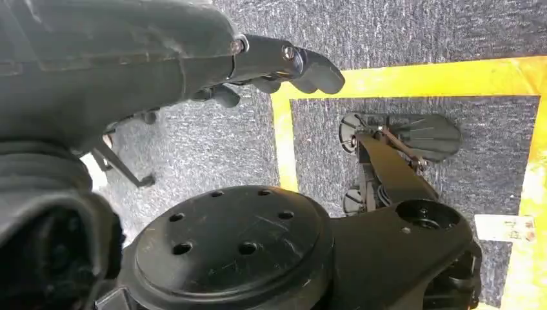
Prompt: For this photo, is pixel (x=495, y=47) or pixel (x=333, y=28) closer to the camera?
Response: Should be pixel (x=495, y=47).

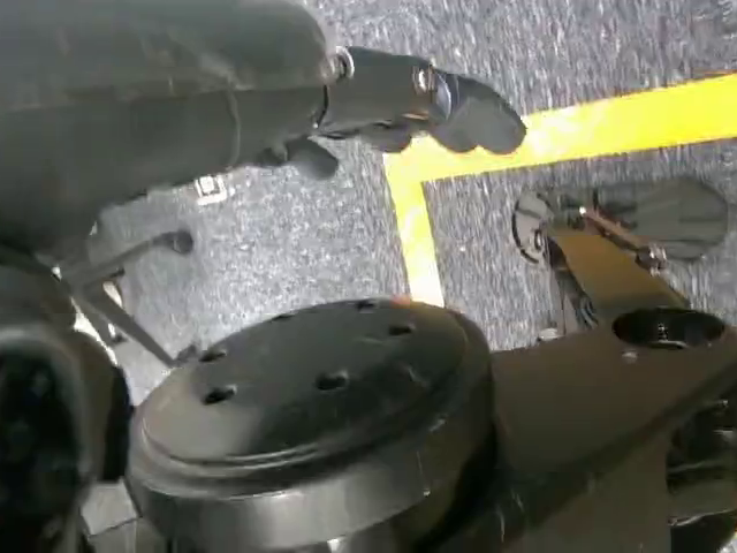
Prompt: For this photo, is pixel (x=394, y=448) or pixel (x=663, y=525) closer to the camera?
Response: Should be pixel (x=394, y=448).

